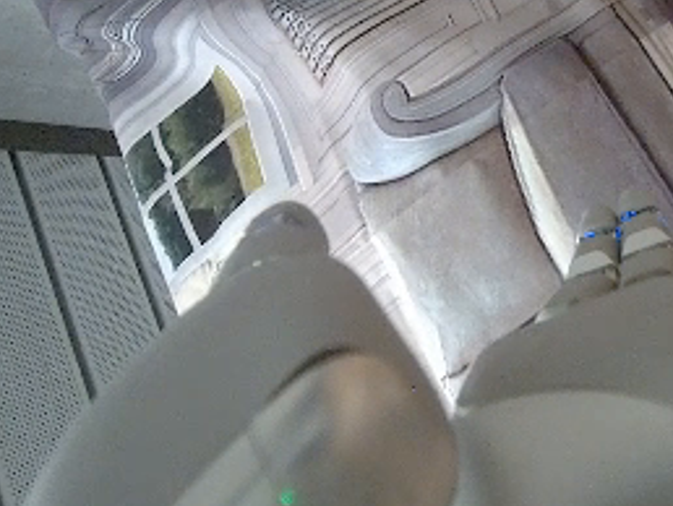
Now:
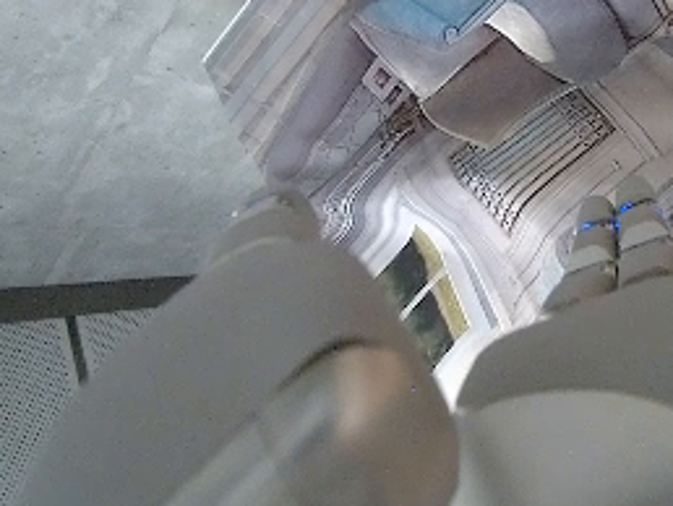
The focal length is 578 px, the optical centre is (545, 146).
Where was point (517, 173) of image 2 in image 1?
[338, 15]
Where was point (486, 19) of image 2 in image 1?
out of view
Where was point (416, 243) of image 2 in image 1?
[214, 87]
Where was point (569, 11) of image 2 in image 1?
out of view
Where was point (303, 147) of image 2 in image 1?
out of view
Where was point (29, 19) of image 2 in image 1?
out of view
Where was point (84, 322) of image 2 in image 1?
out of view
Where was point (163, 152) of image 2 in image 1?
out of view
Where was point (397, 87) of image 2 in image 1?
out of view
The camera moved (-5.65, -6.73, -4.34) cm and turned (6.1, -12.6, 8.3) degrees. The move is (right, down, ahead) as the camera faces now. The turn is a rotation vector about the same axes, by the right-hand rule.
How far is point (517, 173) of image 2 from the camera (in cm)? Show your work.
Match in image 1: (338, 15)
Lens distortion: small, but non-square pixels can throw off triangulation
Depth ≈ 69.2 cm
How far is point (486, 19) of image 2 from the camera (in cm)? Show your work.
Match in image 1: out of view, so can't triangulate
Depth ≈ 81.3 cm
